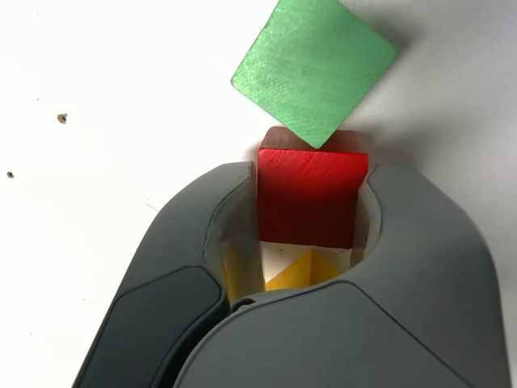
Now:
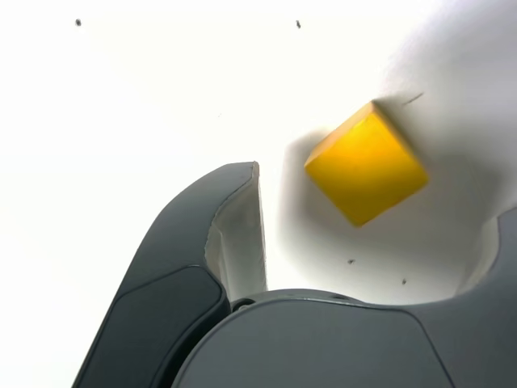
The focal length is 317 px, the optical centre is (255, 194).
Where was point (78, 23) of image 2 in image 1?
[11, 176]
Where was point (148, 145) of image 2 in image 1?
[99, 282]
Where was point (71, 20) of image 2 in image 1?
[2, 173]
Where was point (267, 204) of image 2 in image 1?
hidden
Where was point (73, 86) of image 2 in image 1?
[11, 230]
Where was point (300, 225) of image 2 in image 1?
hidden
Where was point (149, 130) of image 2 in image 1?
[99, 269]
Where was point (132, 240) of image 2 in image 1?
hidden
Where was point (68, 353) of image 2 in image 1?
out of view
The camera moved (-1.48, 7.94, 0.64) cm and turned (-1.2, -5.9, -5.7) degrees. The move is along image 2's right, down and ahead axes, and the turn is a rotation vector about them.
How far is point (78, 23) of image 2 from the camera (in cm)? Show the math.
Match in image 1: (11, 176)
Lens distortion: small
Without the rotation = (11, 176) rotated by (1.2, 5.9, 5.7) degrees = (62, 150)
Parallax in y = 150 − 23 = 127 px
Pixels from centre = 150 − 194 = -44 px
Depth = (focal length × move down − pixels from centre × move ahead) / parallax = (317 × 7.94 − (-44) × 0.64) / 127 = (2516.98 − (-28.16)) / 127 = 2545.14 / 127 = 20.0 cm
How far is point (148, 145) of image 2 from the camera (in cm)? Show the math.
Match in image 1: (99, 282)
Lens distortion: small
Without the rotation = (99, 282) rotated by (1.2, 5.9, 5.7) degrees = (131, 258)
Parallax in y = 258 − 145 = 113 px
Pixels from centre = 258 − 194 = 64 px
Depth = (focal length × move down − pixels from centre × move ahead) / parallax = (317 × 7.94 − 64 × 0.64) / 113 = (2516.98 − 40.96) / 113 = 2476.02 / 113 = 21.9 cm
